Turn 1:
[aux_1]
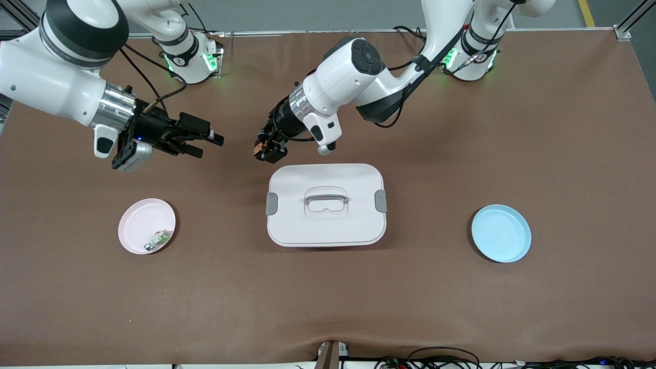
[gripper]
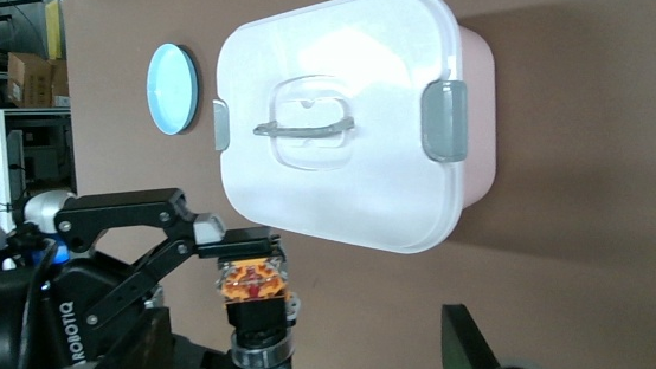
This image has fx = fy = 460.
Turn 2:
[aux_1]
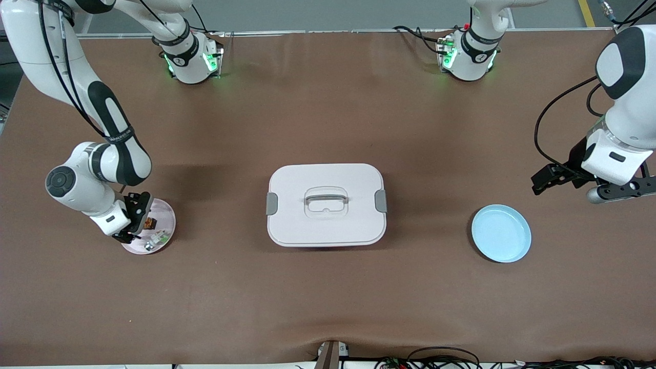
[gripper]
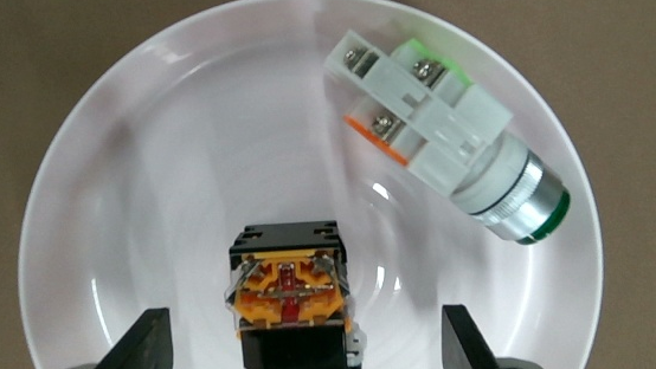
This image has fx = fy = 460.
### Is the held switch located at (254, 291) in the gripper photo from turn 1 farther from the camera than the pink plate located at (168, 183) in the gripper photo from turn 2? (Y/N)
Y

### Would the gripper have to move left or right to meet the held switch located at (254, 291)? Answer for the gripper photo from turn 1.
Left

